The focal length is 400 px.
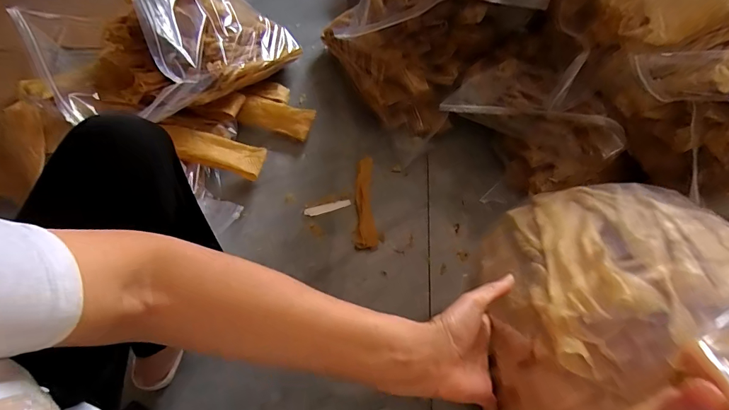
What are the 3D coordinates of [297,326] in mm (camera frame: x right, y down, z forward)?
(-50, 90, 294)

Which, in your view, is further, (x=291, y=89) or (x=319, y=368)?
(x=291, y=89)

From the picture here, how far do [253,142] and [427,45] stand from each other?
44.3 centimetres

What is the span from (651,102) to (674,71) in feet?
0.196

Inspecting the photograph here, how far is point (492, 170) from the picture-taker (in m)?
0.896

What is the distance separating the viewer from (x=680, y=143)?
2.287 ft

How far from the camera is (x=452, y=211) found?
0.885 metres

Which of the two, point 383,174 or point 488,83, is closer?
point 488,83

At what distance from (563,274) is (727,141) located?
56.2cm

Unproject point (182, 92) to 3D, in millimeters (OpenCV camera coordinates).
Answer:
(-337, -207, 730)

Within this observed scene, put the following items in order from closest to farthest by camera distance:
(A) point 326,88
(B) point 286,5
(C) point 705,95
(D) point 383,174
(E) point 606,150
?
(C) point 705,95, (E) point 606,150, (D) point 383,174, (A) point 326,88, (B) point 286,5

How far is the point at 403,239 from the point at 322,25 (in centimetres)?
74.8

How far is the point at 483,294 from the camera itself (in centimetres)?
35.3

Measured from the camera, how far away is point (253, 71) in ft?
2.896

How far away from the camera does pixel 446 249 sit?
0.839 metres

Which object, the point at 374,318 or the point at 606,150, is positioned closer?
the point at 374,318

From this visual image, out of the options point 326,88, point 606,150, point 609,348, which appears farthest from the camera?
point 326,88

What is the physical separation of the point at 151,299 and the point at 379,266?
57.6 cm

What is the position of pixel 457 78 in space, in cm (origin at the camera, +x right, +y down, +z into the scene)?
(19.7, -26.7, 83.6)

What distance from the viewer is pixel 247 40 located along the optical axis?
85.2cm

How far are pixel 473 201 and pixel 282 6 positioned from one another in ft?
2.524

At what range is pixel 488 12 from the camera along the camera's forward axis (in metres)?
0.772

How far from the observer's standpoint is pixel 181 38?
785 mm
